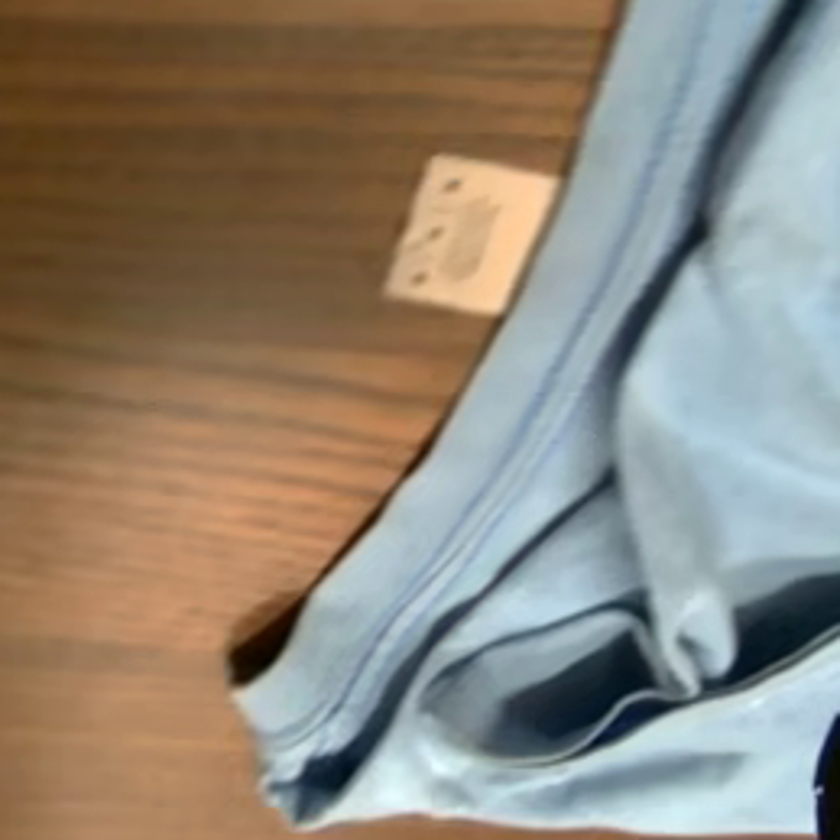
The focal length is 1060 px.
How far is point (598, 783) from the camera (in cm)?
24.7
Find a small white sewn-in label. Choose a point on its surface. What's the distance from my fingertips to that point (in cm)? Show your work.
Where the fingertips would meet: pixel (320, 729), depth ≈ 9.5 cm
Small white sewn-in label: pixel (481, 202), depth ≈ 17.9 cm
Ahead = object depth − fingertip depth = 17.9 − 9.5 = 8.4 cm
Right of the fingertips ≈ 2.7 cm
Down from the fingertips ≈ -6.0 cm
Distance = √(ahead² + right² + down²) = √(8.4² + 2.7² + (-6.0)²) = 10.7 cm
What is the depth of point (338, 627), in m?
0.222
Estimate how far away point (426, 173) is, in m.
0.175
